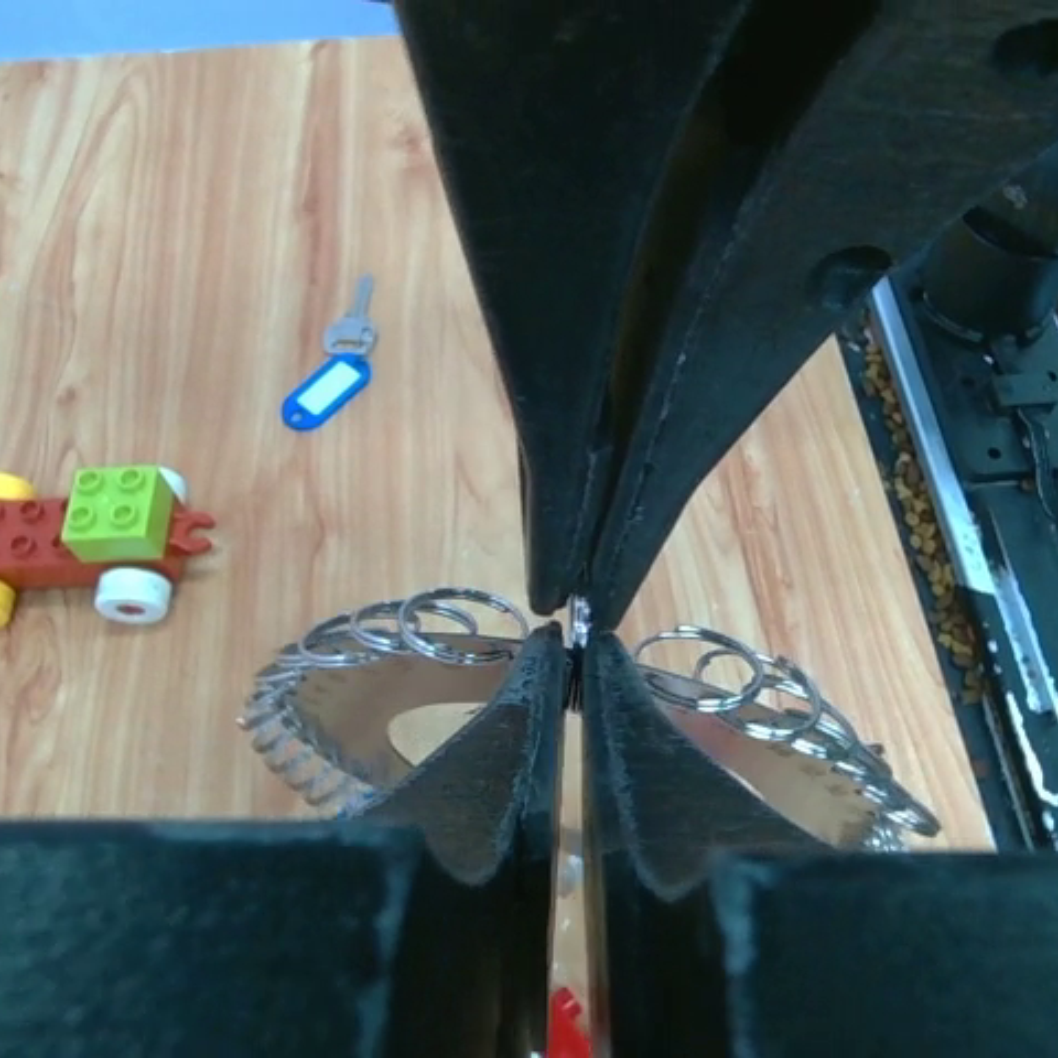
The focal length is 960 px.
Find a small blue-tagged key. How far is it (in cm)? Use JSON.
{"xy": [342, 375], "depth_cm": 44.9}
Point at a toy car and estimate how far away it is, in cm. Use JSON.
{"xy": [109, 541], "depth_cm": 35.9}
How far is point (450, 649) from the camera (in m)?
0.170
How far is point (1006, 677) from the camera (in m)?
0.384
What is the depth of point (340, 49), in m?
0.576
